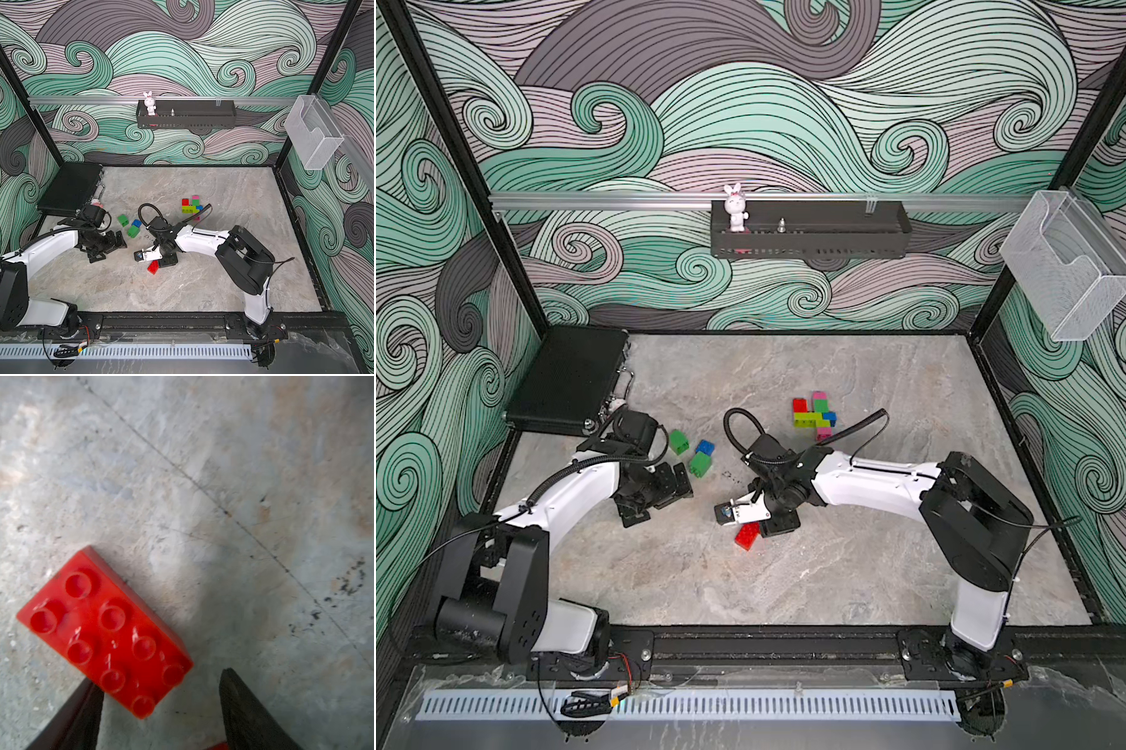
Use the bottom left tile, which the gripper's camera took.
> How far must the end effector travel sideways and vertically to aim directly at the red brick seen at (105, 635), in mm? No need to be exact.
left by 20, then up by 29
